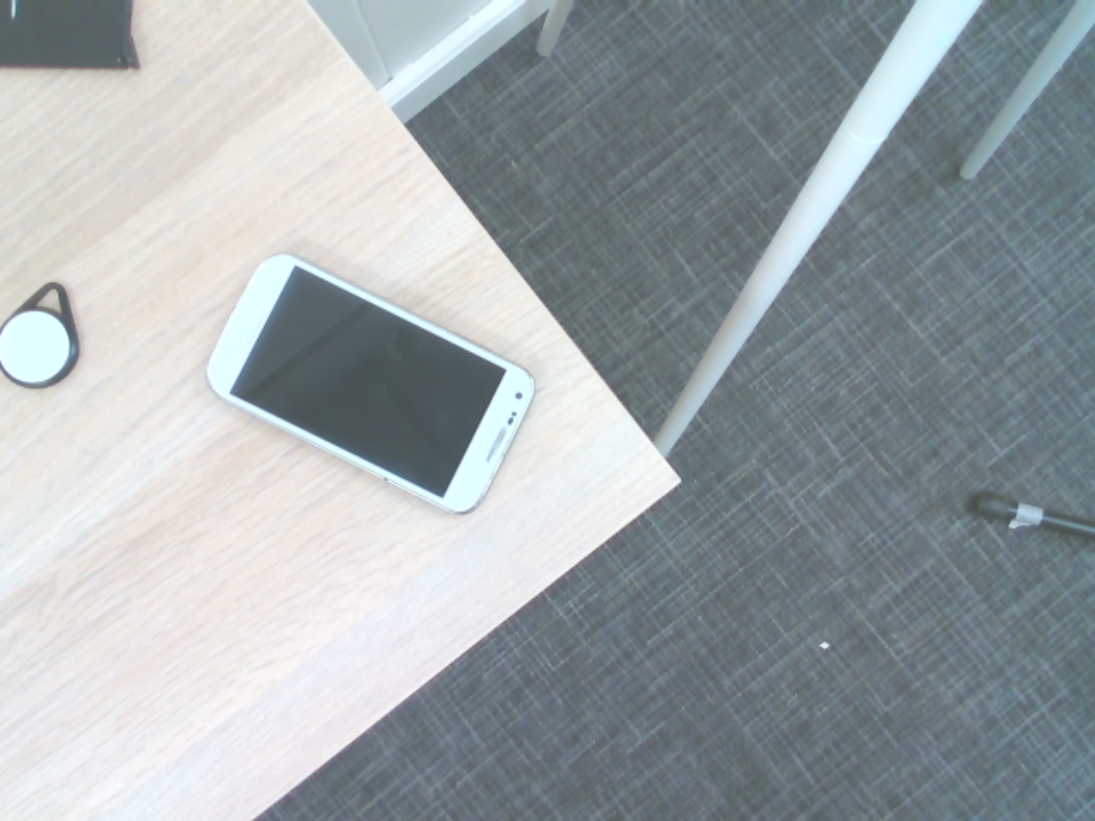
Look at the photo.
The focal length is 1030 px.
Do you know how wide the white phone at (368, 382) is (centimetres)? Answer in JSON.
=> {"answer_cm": 6.7}
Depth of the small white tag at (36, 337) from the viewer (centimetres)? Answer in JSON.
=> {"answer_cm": 43.9}
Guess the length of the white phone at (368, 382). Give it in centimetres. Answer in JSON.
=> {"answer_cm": 12.8}
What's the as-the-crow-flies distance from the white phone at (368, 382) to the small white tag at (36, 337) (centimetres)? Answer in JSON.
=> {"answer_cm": 14.1}
